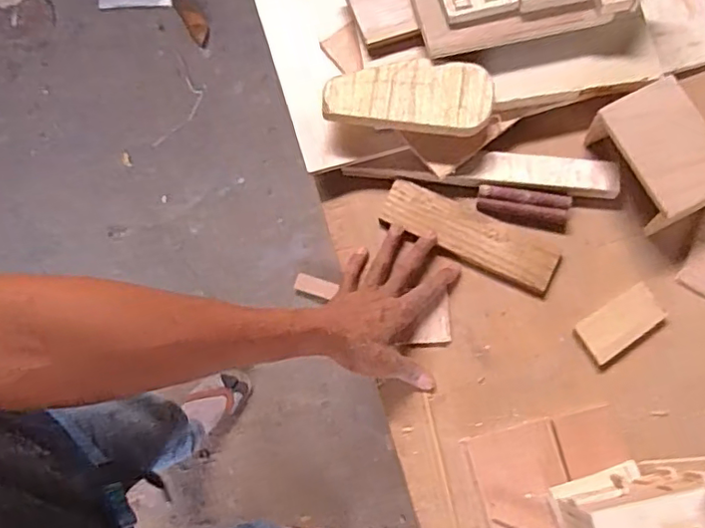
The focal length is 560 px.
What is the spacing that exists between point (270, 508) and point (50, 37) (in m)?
1.346

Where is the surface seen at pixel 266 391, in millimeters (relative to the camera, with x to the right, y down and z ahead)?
(-196, 303, 1358)

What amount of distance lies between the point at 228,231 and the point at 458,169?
958 mm

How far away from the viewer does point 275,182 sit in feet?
4.852

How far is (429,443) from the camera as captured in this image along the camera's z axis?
0.541 meters

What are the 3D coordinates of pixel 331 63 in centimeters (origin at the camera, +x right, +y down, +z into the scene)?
(-1.9, -22.0, 64.5)

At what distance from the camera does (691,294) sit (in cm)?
54.0

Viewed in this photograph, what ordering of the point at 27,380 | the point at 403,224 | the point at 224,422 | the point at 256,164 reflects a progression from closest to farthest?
the point at 27,380, the point at 403,224, the point at 224,422, the point at 256,164

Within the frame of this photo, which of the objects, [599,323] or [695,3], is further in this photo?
[695,3]

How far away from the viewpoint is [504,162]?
1.945 ft

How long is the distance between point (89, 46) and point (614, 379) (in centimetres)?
160.8

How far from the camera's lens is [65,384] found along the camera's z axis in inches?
14.24

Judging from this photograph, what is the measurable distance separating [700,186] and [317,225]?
1001 mm

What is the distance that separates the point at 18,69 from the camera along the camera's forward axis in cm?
164.4

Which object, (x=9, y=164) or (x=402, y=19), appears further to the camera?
(x=9, y=164)

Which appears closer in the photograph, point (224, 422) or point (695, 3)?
point (695, 3)

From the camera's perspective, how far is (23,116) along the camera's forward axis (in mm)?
1616

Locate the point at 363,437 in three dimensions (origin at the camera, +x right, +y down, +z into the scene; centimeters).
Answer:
(3.0, 40.9, 131.0)

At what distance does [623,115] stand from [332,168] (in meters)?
0.302

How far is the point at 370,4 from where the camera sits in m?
0.617

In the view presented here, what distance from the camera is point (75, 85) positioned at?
1628 millimetres

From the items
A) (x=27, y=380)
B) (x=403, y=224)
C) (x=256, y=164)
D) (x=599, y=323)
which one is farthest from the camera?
(x=256, y=164)

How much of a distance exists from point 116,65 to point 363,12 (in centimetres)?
121.3
